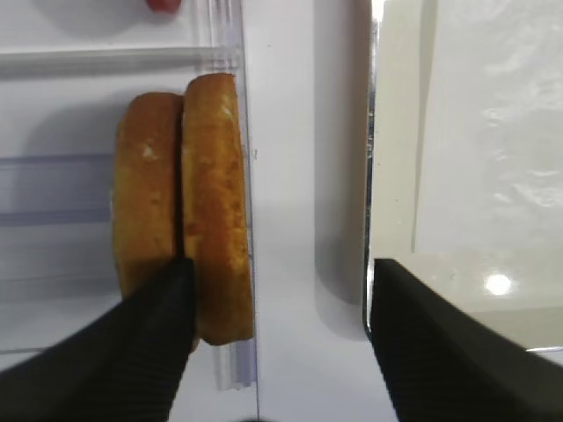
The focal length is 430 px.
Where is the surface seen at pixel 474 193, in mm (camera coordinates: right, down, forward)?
(101, 2, 229)

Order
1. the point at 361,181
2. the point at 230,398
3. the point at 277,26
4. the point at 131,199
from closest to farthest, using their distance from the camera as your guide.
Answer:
the point at 131,199 → the point at 277,26 → the point at 361,181 → the point at 230,398

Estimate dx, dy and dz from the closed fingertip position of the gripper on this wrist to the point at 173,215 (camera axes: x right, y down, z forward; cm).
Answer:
(-3.2, -2.1, 0.3)

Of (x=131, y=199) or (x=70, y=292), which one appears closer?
(x=131, y=199)

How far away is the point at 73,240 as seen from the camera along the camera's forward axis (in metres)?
0.22

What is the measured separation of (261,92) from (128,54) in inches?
2.47

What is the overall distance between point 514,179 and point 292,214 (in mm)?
118

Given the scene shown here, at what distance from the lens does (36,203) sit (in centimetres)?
21.6

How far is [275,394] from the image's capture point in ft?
0.86

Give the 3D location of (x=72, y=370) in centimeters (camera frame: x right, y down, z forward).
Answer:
(-3.2, 2.7, 6.5)

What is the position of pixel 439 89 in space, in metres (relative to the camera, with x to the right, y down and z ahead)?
(0.076, -0.049, 0.211)

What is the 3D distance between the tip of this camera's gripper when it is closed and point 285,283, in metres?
0.12

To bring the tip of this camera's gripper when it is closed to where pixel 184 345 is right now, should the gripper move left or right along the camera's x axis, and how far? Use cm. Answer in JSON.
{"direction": "left", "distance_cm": 2.4}

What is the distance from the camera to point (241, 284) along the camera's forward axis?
126 mm

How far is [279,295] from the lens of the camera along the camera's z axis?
0.795 ft

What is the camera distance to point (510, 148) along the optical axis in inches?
8.76

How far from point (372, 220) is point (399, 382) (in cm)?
14.2

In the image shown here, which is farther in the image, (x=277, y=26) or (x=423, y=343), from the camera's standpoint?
(x=277, y=26)

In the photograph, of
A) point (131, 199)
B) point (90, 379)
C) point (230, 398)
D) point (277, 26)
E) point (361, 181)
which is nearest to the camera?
point (90, 379)

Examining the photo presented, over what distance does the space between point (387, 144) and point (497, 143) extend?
0.187 ft

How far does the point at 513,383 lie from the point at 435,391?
0.040 feet

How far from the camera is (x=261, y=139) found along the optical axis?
0.21 metres

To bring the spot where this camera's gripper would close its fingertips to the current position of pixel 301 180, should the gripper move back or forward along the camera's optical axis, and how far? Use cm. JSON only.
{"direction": "forward", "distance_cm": 10.1}

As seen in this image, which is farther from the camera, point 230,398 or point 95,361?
point 230,398

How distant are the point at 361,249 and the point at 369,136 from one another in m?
0.07

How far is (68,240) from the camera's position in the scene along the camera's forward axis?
223 mm

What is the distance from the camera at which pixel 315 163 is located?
22.0cm
